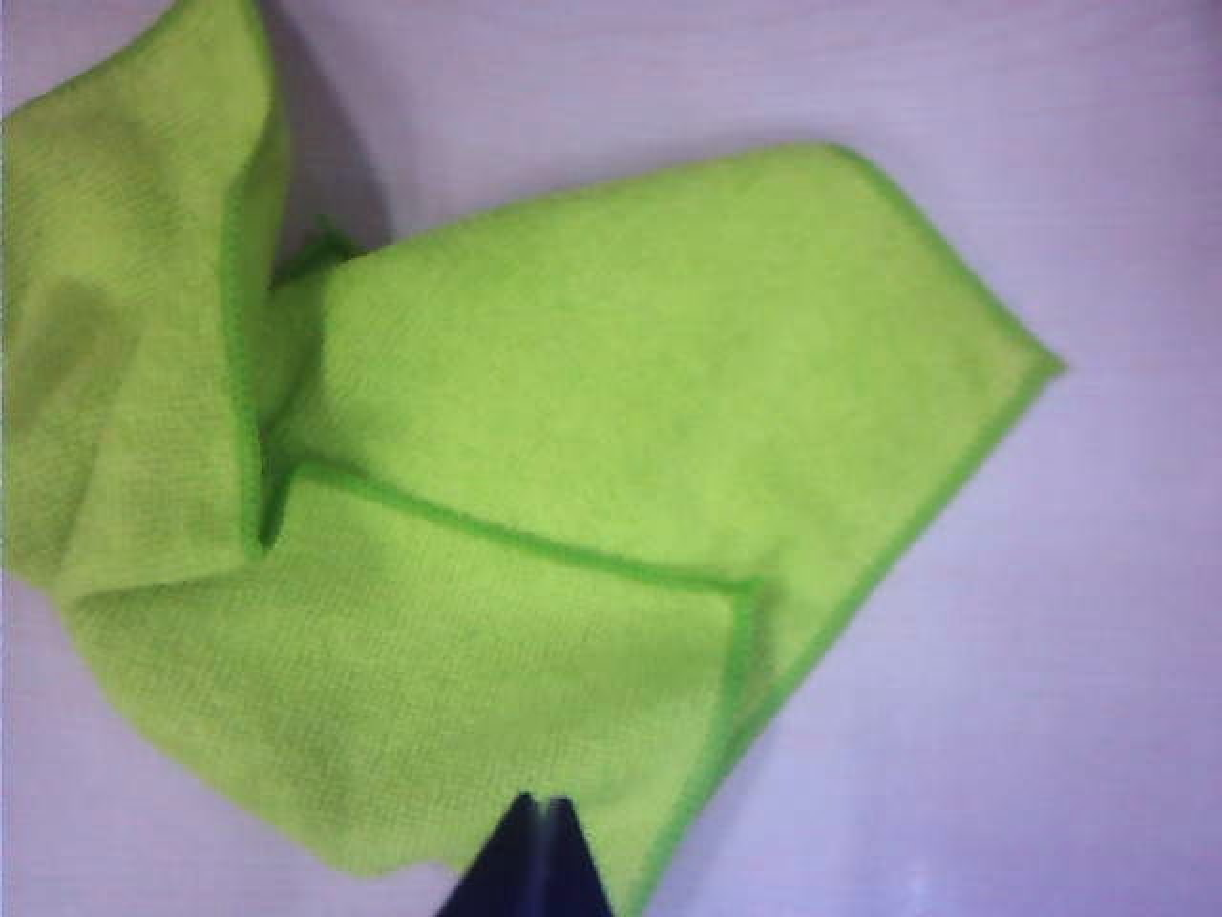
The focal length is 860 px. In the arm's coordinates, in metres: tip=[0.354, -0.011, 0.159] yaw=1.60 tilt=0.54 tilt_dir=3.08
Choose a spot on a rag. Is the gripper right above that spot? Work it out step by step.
Rag: pixel (514, 556)
Spot straight below the gripper: (561, 635)
Offset right in the picture ≈ -0.011 m
Offset up in the picture ≈ 0.018 m
Picture right, in the arm's axes = (cos(yaw), sin(yaw)) = (cos(1.60), sin(1.60)) = (-0.029, 1.000)
Picture up, in the arm's axes = (-sin(yaw), cos(yaw)) = (-1.000, -0.029)
Move = offset right · picture right + offset up · picture up = -0.011 · (-0.029, 1.000) + 0.018 · (-1.000, -0.029) = (-0.018, -0.012) m
New position = tip + move = (0.354, -0.011) + (-0.018, -0.012) = (0.336, -0.023) m
Length of the move = √((-0.018)² + (-0.012)²) = 0.022 m
Lined up (within 0.02 m)? 0.022 ≥ 0.02, so no
